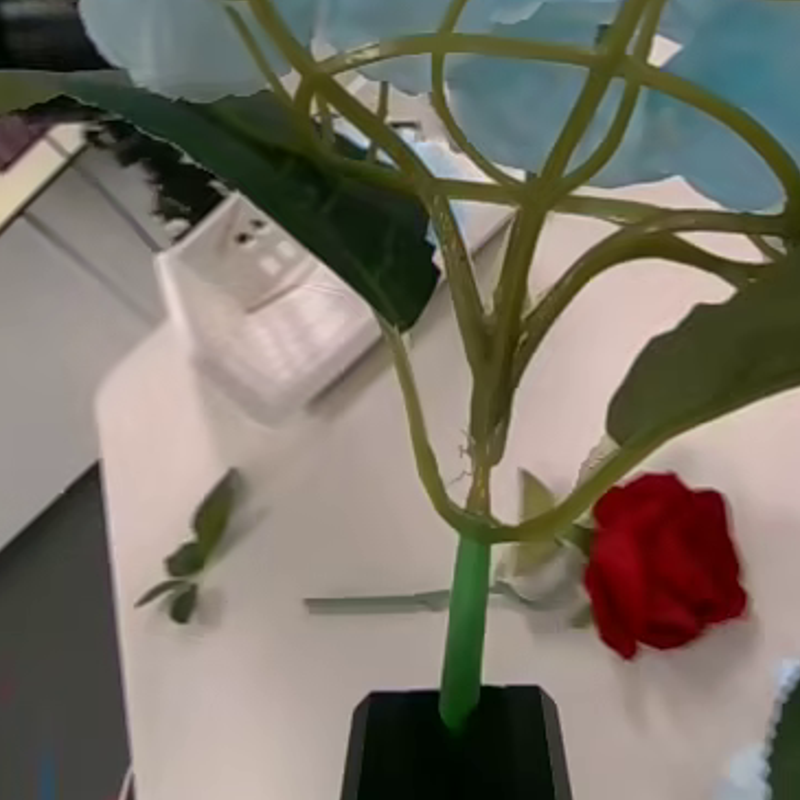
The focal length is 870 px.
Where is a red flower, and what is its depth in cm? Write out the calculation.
Location: (663, 562)
Opposite edges: (638, 477), (680, 647)
Size in the image = sqrt((680 - 638)^2 + (647 - 477)^2) = 175 px
Physical size: about 8.2 cm
Distance from the camera = focal length * physical size / size in the image = 870 * 8.2 / 175 = 40.8 cm
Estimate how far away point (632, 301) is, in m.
0.610
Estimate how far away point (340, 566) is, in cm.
60.6
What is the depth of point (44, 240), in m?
2.328
